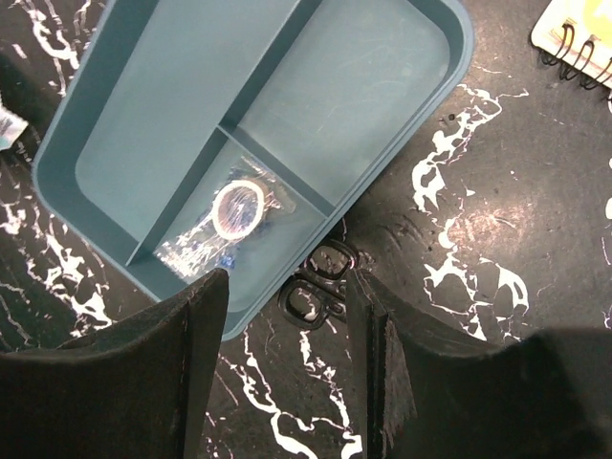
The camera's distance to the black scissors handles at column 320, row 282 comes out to 227 mm.
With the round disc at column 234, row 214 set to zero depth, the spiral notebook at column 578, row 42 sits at -55 mm.
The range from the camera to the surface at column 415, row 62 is 186 mm.
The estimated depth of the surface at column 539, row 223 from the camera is 194 mm.
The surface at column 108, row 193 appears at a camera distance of 243 mm.
